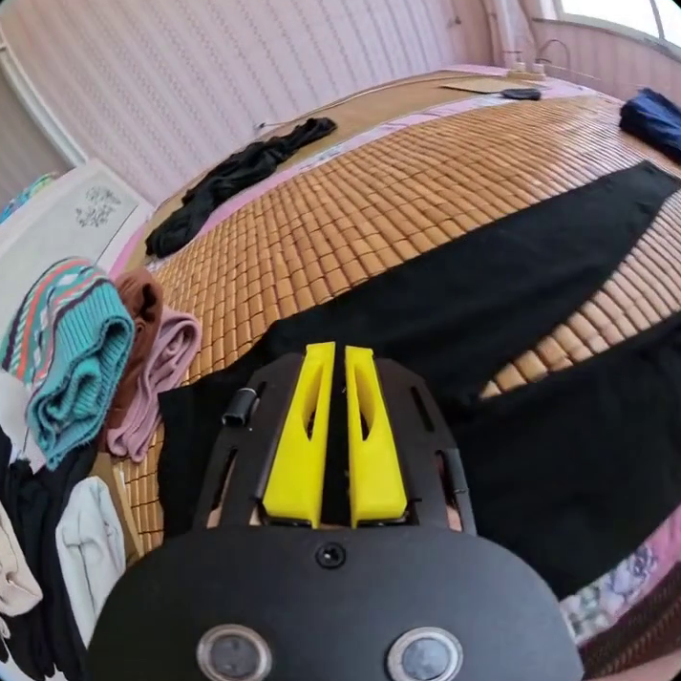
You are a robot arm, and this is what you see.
distance the surface at (203, 134) to the surface at (268, 107) - 0.46 m
the surface at (314, 144) z distance from camera - 0.85 m
distance from camera to the surface at (268, 107) - 1.32 m
distance between the surface at (314, 144) and the surface at (114, 238) - 1.17 m
the surface at (114, 238) vs the surface at (413, 143) farther - The surface at (114, 238)
the surface at (413, 143) ↔ the surface at (138, 174) distance - 1.83 m
the surface at (137, 159) observed depth - 1.23 m
the surface at (138, 174) camera depth - 1.30 m
